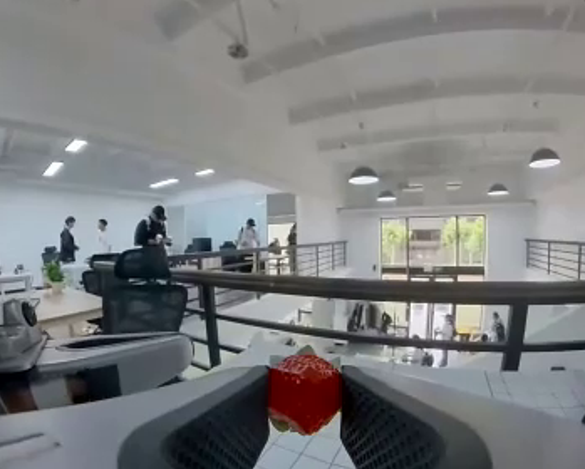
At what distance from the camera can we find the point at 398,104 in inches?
158.08

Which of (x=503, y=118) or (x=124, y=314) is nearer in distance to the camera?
(x=124, y=314)

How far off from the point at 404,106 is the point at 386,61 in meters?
1.25

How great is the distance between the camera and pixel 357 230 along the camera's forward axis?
6820 mm

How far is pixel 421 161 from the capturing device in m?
5.62

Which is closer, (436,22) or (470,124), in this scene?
(436,22)

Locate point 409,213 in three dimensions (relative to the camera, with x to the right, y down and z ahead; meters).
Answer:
(2.982, -0.544, 6.034)

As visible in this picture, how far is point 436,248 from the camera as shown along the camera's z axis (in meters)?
5.81

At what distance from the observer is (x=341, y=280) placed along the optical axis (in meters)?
0.96

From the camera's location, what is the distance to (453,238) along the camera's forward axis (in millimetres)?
5580

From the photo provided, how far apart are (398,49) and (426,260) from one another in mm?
4913

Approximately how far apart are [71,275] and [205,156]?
282.1 centimetres

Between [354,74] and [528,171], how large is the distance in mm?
4589

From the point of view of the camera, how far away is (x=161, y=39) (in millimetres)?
2388

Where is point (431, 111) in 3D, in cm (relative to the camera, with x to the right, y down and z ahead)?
(267.8, -242.2, 423.9)

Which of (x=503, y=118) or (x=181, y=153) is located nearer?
(x=181, y=153)

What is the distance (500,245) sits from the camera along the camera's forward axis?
4977 mm

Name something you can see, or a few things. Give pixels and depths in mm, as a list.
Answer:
- strawberry (307, 392): 94 mm
